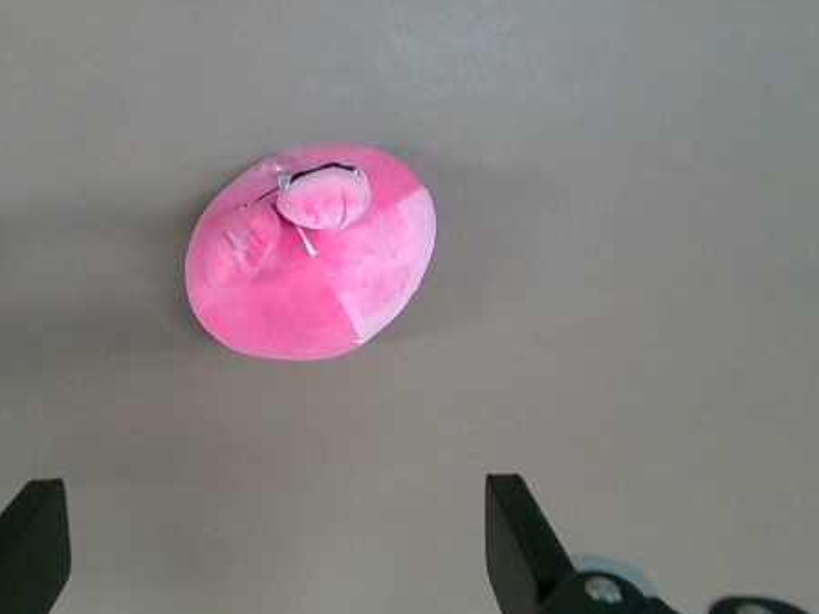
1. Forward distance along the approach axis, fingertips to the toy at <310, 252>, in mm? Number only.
280
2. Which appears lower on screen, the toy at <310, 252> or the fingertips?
the fingertips
